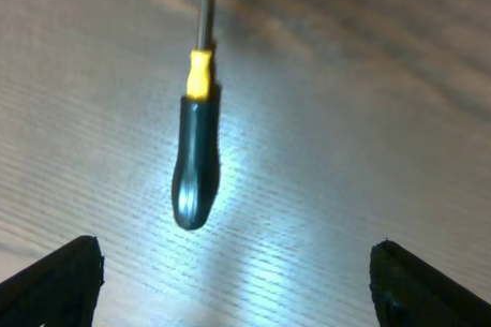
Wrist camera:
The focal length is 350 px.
Report the distance the screwdriver lies ahead of the fingertips along the gripper's heading. I need it in centimetres. Round it.
Answer:
9
Which side would I find the screwdriver on relative to my fingers, left or right?
Answer:
left
